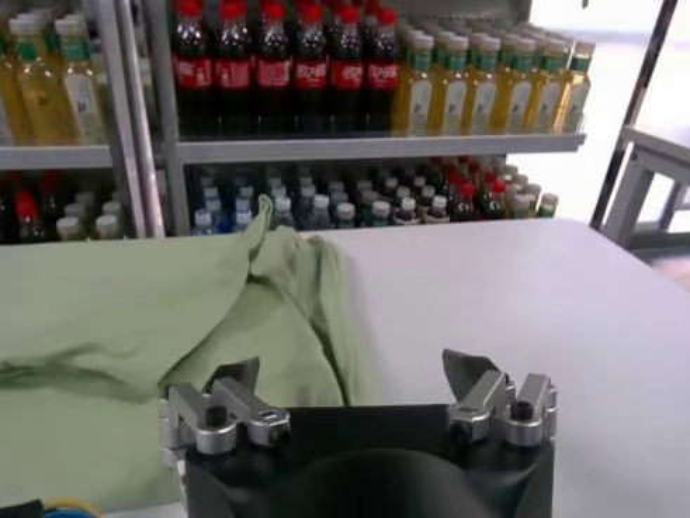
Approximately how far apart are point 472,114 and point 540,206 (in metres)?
0.299

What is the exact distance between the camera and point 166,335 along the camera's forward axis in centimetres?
28.8

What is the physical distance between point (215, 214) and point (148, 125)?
0.269 m

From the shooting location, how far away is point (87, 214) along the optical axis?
37.30 inches

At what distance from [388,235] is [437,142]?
0.601 m

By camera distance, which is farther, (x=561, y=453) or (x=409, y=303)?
(x=409, y=303)

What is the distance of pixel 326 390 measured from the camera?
0.255 m

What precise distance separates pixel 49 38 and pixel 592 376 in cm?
93.1

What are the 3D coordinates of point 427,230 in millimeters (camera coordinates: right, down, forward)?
(78, -27, 442)

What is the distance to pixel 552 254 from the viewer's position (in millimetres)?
419

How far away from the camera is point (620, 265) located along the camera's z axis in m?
0.409

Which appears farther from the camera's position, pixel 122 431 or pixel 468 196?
pixel 468 196

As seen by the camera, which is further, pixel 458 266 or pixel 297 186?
pixel 297 186

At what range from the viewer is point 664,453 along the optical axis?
0.237 meters

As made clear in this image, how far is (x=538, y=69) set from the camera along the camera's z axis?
981 millimetres

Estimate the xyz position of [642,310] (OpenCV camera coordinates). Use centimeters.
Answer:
(22.4, 3.9, 34.9)

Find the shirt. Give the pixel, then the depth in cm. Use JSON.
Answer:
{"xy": [58, 324], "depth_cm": 29.2}

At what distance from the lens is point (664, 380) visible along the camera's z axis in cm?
28.4
